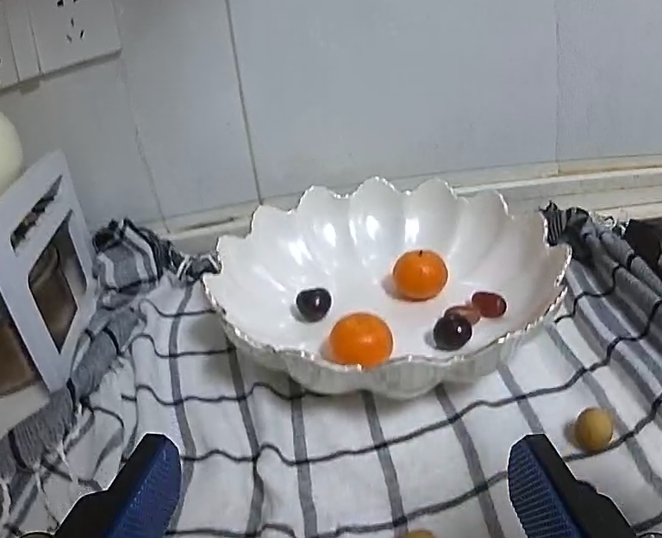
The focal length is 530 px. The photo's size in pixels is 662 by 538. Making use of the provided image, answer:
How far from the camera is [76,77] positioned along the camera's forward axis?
1.491ft

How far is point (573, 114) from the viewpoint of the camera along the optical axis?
1.781 feet

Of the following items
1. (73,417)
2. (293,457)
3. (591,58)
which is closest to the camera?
(293,457)

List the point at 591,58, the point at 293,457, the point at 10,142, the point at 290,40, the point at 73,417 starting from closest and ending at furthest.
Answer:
the point at 293,457 → the point at 73,417 → the point at 10,142 → the point at 290,40 → the point at 591,58

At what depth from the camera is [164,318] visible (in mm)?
482

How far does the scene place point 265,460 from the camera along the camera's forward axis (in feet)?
1.03

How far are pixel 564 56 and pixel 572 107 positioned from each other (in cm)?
6.1

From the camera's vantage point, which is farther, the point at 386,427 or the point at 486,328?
the point at 486,328

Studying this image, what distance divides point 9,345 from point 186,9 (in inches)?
13.33

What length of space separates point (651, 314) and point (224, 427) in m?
0.34

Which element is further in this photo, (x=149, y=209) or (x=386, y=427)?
(x=149, y=209)

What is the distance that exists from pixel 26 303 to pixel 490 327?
14.06 inches

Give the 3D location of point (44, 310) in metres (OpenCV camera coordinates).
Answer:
(-0.255, 0.034, 0.422)

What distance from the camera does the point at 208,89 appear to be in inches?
19.07

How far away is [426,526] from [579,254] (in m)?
0.33

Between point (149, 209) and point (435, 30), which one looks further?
point (149, 209)

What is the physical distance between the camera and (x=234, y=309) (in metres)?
0.40

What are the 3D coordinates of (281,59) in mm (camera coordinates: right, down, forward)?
(-48, -202, 480)

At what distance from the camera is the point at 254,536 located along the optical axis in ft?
0.90

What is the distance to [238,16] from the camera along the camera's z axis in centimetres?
45.4

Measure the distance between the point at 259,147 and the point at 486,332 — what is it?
0.29m

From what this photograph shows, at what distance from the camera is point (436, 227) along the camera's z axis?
1.690ft

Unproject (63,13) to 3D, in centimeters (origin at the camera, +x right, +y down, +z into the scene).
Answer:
(-25.4, -24.6, 41.6)
